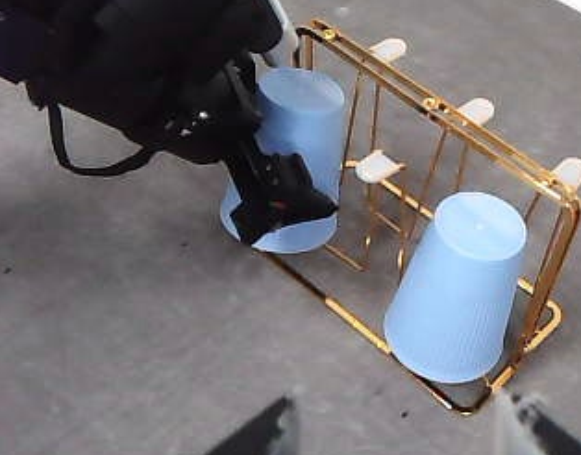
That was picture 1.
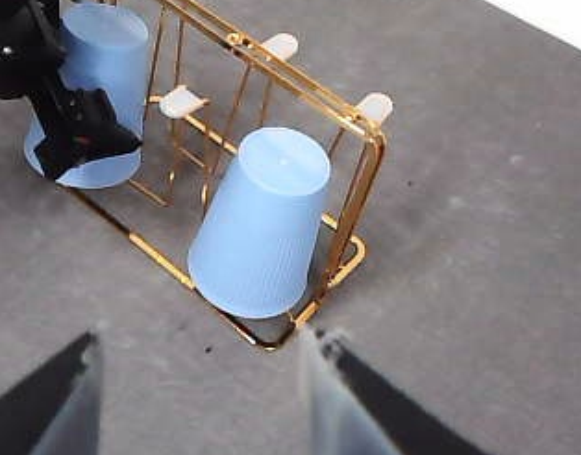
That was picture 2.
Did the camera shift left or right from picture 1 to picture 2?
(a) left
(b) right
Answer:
b
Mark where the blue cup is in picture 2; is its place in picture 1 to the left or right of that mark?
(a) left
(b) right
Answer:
b
